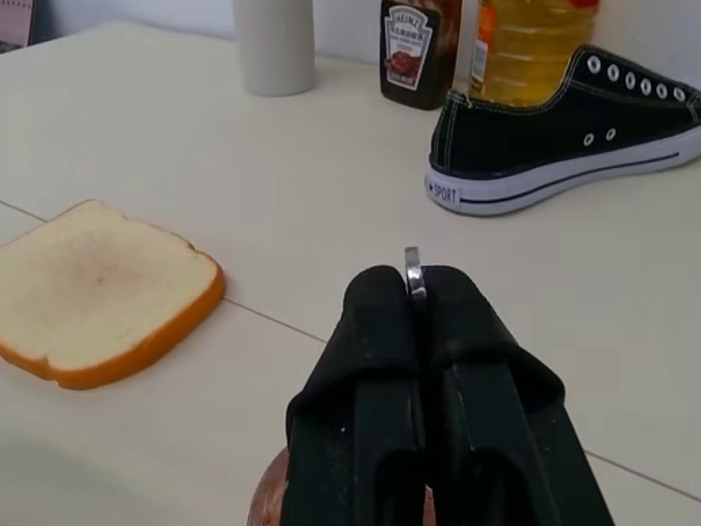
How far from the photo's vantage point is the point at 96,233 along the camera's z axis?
12.40 inches

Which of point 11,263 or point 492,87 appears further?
point 492,87

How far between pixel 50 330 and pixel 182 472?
0.101 m

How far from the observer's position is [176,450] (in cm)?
21.5

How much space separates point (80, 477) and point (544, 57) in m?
0.416

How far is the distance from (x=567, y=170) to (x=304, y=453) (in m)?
0.343

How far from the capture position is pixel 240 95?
1.717 feet

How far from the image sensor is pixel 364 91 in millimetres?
533

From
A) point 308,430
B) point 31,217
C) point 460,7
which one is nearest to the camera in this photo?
point 308,430

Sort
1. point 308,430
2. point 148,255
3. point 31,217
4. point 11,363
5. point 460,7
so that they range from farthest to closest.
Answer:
point 460,7 → point 31,217 → point 148,255 → point 11,363 → point 308,430

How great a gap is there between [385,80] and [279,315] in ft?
1.004

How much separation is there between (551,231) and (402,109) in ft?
0.705

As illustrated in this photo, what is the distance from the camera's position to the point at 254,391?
9.39 inches

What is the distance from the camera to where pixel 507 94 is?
446 millimetres

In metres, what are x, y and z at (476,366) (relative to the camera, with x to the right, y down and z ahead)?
(0.015, 0.013, 0.066)

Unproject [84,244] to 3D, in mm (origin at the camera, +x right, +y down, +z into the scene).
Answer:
(-153, -10, 306)

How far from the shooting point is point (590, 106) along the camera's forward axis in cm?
34.5

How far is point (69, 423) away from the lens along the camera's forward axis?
22.4 centimetres

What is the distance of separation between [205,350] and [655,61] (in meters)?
0.447

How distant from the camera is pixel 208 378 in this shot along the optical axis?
244mm

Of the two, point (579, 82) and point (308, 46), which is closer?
point (579, 82)

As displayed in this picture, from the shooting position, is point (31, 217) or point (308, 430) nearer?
point (308, 430)

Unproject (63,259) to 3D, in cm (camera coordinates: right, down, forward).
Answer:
(-16.0, -0.2, 29.6)
